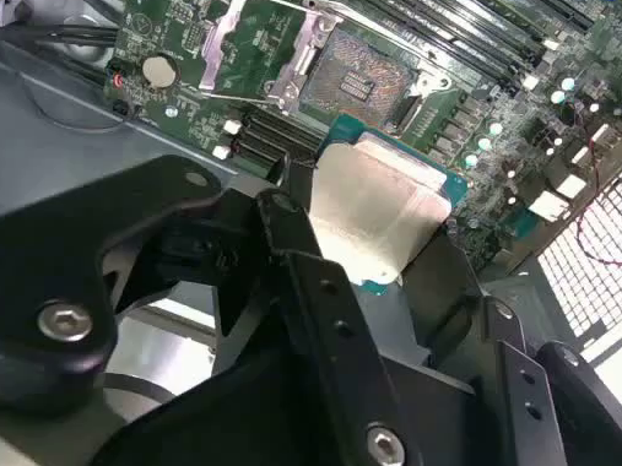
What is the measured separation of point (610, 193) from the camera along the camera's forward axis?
29.2cm

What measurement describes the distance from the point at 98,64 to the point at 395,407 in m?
0.333

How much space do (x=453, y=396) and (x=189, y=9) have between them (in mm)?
277

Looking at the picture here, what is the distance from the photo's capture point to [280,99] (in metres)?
0.312

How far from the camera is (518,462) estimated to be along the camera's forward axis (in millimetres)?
69

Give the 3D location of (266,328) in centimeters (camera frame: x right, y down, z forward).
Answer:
(-0.8, 1.8, 9.3)

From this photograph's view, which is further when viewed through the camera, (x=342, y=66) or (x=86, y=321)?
(x=342, y=66)

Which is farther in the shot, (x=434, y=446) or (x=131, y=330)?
(x=131, y=330)

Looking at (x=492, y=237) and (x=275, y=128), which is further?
(x=492, y=237)

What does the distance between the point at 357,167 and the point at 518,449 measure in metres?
0.085

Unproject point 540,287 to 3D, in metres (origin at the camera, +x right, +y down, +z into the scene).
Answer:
(0.153, 0.036, 0.316)

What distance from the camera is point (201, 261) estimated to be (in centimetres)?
10.4

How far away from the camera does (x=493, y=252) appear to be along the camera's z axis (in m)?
0.354

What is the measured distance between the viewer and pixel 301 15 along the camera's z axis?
287mm

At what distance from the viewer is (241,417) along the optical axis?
2.57 inches

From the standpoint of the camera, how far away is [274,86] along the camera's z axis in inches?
12.16

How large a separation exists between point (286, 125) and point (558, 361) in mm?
252
